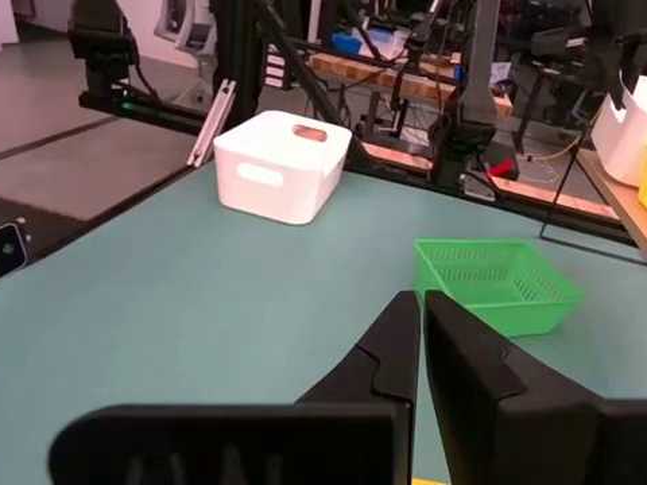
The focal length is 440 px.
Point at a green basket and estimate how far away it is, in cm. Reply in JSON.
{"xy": [500, 278], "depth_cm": 52.8}
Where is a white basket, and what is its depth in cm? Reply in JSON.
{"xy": [302, 170], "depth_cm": 51.2}
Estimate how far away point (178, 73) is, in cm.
354.7
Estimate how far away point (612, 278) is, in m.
0.610
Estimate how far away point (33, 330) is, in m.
0.335
